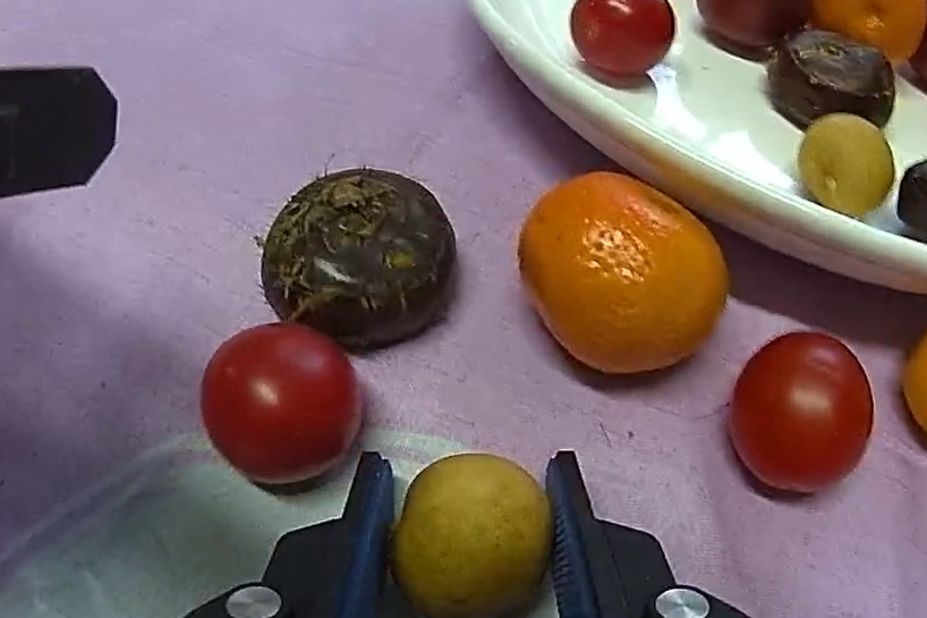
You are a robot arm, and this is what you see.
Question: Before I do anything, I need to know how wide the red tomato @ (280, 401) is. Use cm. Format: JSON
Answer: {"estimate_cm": 2.9}

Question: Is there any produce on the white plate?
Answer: Yes, there are several pieces on the plate.

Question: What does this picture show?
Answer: A black gripper has its jaws around a round yellowish fruit on a pinkish-purple cloth, with red, orange and dark brown produce nearby and a white plate holding more of it.

